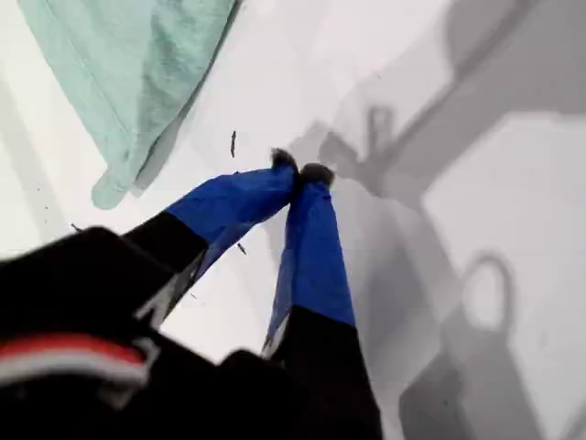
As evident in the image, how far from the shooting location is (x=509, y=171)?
128 mm

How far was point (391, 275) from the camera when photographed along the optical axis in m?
0.156

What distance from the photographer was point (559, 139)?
0.119 meters

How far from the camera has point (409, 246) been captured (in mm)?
149

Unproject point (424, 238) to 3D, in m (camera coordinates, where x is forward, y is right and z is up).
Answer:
(0.146, 0.044, -0.006)

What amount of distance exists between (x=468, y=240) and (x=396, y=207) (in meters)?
0.024

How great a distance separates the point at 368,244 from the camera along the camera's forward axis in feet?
0.516

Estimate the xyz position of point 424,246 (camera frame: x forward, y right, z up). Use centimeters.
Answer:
(14.7, 4.4, -0.8)

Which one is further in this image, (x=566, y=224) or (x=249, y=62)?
(x=249, y=62)

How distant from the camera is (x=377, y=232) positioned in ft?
0.507

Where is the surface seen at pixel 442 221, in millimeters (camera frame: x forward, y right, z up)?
(141, 48, 0)

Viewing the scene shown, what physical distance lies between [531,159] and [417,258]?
0.045 metres

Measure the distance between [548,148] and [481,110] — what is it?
0.067 feet

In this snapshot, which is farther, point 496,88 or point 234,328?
point 234,328

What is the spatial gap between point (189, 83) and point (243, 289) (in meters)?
0.089

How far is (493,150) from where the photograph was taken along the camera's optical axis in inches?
5.06

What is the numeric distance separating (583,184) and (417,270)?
5.4 cm

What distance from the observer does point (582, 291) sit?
12.4 centimetres

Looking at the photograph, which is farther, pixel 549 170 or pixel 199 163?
pixel 199 163

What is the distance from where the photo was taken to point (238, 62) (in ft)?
0.555

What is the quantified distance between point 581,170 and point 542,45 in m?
0.034
